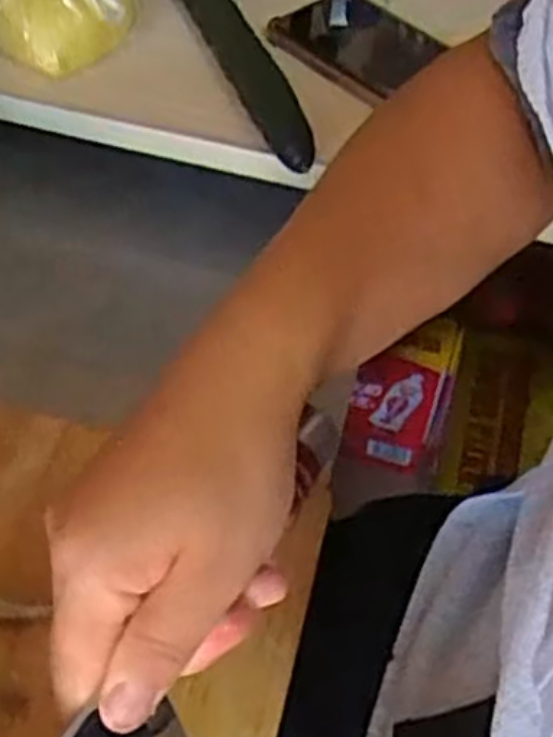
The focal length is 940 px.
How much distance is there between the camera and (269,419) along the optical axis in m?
0.278

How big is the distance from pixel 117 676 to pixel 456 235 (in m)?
0.192

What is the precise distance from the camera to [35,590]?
417mm

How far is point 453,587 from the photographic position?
1.446 ft

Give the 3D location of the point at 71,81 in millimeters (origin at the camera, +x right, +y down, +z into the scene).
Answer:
(-129, -181, 575)

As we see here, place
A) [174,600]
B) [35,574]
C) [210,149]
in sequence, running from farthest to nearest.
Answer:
[210,149], [35,574], [174,600]

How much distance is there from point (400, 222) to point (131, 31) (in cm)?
35.6

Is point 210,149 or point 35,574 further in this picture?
point 210,149

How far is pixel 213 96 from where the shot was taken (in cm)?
57.3

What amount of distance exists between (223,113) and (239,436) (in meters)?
0.339

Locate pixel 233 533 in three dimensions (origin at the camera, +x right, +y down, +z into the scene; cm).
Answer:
(-1.2, 4.7, 27.2)

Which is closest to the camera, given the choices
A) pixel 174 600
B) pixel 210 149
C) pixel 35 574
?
pixel 174 600

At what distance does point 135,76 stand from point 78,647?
41.8cm

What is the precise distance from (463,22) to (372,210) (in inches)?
23.16

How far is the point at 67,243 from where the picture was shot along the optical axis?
594mm

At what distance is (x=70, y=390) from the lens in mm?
543

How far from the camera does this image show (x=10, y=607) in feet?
1.338

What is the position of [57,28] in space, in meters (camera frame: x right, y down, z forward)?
(-0.136, -0.210, 0.562)

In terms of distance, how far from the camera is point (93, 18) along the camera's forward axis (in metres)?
0.576

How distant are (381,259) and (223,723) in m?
0.194

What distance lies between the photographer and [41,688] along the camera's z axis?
0.397 m
